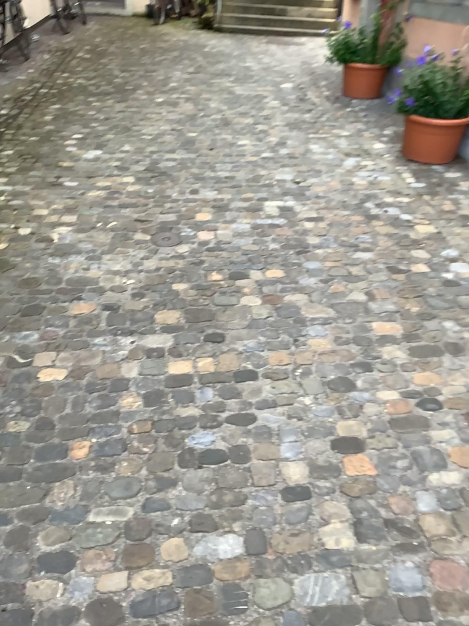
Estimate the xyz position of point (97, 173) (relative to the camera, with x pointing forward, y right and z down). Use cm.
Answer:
(380, -101, -99)

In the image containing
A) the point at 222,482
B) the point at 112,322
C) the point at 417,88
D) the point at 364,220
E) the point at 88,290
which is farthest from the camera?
the point at 417,88

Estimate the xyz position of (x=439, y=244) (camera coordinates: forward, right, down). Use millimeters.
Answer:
(3039, 1225, -366)

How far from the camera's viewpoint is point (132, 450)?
1.80 m

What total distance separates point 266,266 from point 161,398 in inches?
42.9

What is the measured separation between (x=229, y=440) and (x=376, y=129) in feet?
12.8

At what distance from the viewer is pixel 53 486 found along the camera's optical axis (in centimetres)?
168

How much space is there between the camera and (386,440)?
72.7 inches

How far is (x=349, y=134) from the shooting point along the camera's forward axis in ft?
15.4

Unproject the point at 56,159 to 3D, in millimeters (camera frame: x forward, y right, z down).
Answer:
(4047, -1404, -1164)

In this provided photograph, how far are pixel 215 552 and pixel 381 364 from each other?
1070 millimetres

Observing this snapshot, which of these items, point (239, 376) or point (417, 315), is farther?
point (417, 315)

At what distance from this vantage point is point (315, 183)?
12.3ft

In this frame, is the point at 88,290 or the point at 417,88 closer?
the point at 88,290

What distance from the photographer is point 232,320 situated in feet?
7.90

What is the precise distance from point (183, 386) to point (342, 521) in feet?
2.60

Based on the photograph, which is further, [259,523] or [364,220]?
[364,220]

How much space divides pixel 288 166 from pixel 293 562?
3.13 meters

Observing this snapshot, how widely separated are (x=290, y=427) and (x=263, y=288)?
913mm

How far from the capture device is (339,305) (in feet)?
8.26

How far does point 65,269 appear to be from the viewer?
274 cm

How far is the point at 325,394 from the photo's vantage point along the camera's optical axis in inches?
80.0

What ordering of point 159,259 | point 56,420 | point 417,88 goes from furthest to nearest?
point 417,88 > point 159,259 > point 56,420
